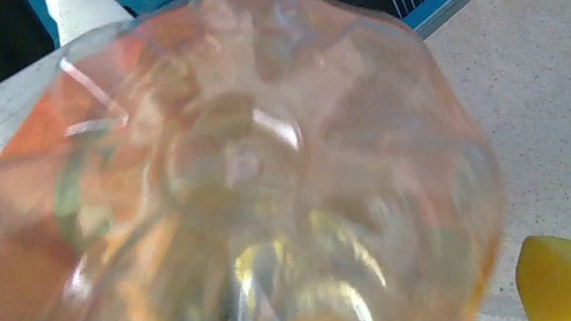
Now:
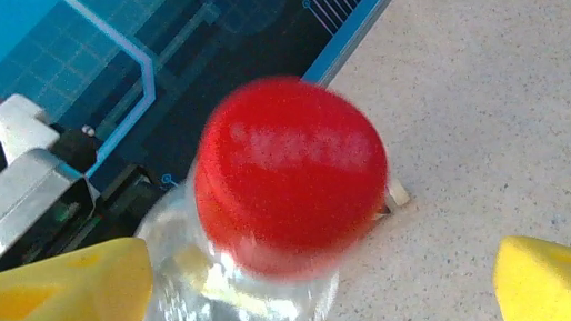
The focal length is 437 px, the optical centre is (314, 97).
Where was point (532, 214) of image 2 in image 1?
out of view
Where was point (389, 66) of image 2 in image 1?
[462, 66]
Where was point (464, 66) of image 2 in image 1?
[550, 86]
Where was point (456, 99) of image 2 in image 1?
[535, 119]
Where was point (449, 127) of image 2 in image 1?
[522, 147]
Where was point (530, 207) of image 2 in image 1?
out of view
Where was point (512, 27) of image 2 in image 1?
out of view
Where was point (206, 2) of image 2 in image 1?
out of view
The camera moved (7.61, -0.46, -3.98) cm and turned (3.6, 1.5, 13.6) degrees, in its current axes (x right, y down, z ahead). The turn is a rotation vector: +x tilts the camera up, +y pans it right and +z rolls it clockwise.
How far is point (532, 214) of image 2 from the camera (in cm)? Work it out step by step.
In image 1: out of view, so can't triangulate
Depth ≈ 44.9 cm
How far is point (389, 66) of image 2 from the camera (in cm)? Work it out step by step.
In image 1: (462, 66)
Lens distortion: small
Without the rotation = (462, 66) rotated by (-3.6, -1.5, -13.6) degrees = (441, 61)
Disparity in x = 441 − 389 = 52 px
Pixels from centre = 441 − 314 = 127 px
Depth = (focal length × move right − pixels from centre × move ahead) / disparity = (437 × 7.61 − 127 × (-3.98)) / 52 = (3325.57 − (-505.46)) / 52 = 3831.03 / 52 = 73.7 cm
